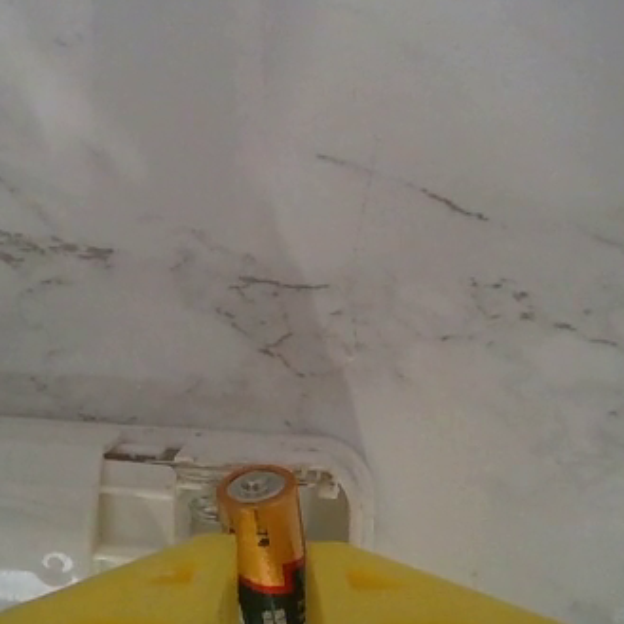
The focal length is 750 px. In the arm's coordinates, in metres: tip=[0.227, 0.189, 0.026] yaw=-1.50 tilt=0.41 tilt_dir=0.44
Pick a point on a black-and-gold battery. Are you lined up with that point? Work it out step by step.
Black-and-gold battery: pixel (258, 495)
Going straight down, the gripper lands at: (273, 576)
Offset right in the picture ≈ -0.001 m
Offset up in the picture ≈ 0.009 m
Picture right, in the arm's axes = (cos(yaw), sin(yaw)) = (cos(-1.50), sin(-1.50)) = (0.071, -0.997)
Picture up, in the arm's axes = (-sin(yaw), cos(yaw)) = (0.997, 0.071)
Move = offset right × picture right + offset up × picture up = -0.001 × (0.071, -0.997) + 0.009 × (0.997, 0.071) = (0.009, 0.002) m
Target = tip + move = (0.227, 0.189) + (0.009, 0.002) = (0.236, 0.191) m
Length of the move = √(0.009² + 0.002²) = 0.009 m
Lined up (within 0.02 m)? 0.009 < 0.02, so yes
